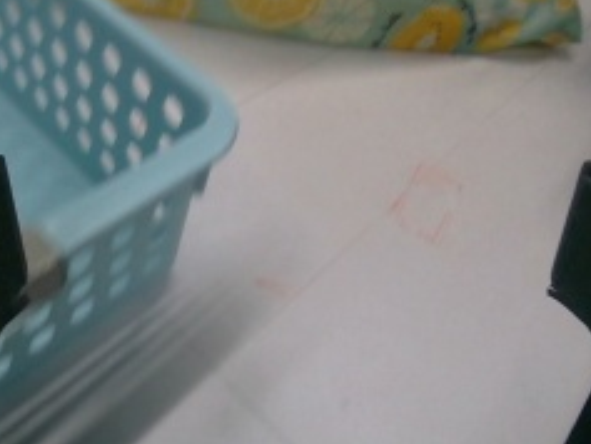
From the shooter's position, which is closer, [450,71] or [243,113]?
[243,113]

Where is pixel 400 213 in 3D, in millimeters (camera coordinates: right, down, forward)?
(48, -4, 260)

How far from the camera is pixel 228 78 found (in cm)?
28.8

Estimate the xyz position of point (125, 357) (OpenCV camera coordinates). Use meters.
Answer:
(-0.060, 0.048, 0.185)

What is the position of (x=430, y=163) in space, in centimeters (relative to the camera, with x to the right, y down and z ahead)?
(6.8, -3.0, 28.5)

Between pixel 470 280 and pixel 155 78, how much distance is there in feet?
0.529

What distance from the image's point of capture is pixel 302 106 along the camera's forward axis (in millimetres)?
288

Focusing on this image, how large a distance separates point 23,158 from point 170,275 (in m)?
0.082

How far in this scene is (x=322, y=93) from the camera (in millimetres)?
298

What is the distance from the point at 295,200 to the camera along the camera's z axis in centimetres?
24.8

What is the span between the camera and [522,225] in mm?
273

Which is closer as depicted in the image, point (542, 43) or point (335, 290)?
point (335, 290)

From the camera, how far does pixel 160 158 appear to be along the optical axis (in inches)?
5.36

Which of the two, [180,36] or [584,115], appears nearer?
[180,36]

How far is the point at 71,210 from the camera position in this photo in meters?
0.120

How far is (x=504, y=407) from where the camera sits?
0.212 metres

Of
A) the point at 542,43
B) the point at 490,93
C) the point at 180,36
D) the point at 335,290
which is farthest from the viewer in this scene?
the point at 542,43

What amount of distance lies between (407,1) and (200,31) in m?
0.117

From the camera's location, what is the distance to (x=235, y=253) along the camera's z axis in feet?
0.732

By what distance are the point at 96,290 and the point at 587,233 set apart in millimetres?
135

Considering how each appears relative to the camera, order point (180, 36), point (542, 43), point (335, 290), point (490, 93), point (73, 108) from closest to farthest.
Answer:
1. point (73, 108)
2. point (335, 290)
3. point (180, 36)
4. point (490, 93)
5. point (542, 43)

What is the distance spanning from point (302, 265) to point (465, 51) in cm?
20.4

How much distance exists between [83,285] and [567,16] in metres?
0.347
